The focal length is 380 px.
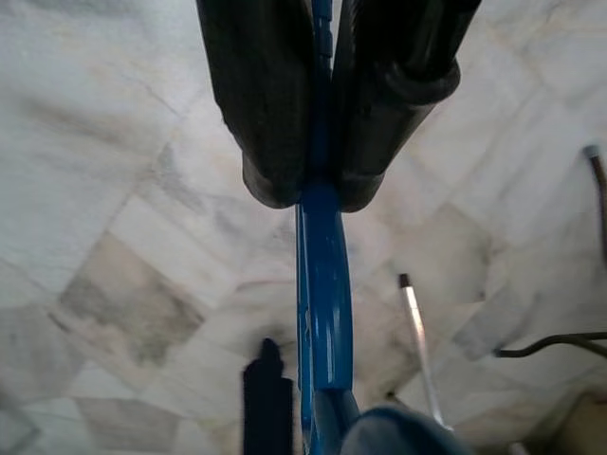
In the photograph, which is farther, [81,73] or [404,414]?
[81,73]

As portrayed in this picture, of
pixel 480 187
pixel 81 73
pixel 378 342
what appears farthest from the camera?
pixel 378 342

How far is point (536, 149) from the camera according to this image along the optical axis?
77.5 cm

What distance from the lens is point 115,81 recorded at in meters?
0.639

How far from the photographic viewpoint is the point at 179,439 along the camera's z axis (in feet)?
3.716

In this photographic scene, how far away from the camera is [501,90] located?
2.274 ft

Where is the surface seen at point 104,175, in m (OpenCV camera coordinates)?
(-0.383, -0.108, 0.719)

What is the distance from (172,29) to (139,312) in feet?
2.003

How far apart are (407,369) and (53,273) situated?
927 mm

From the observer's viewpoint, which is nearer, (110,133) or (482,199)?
(110,133)

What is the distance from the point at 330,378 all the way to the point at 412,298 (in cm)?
83.3

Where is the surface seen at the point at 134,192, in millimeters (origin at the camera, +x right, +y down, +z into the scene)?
(-334, -77, 739)

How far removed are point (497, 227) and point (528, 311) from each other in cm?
29.9

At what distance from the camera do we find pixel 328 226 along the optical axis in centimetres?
8.5

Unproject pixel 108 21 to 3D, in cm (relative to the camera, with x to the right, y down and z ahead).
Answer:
(-31.3, -33.7, 59.8)

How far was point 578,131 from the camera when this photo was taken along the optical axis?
76.4 cm

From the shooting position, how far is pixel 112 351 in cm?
93.0

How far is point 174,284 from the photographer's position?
0.848 meters

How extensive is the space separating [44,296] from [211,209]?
0.456 metres

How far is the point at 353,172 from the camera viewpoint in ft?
0.264

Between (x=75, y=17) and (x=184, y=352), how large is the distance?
2.428 ft

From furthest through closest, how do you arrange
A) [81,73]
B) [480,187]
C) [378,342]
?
[378,342], [480,187], [81,73]

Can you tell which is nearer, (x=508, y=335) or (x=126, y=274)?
(x=126, y=274)
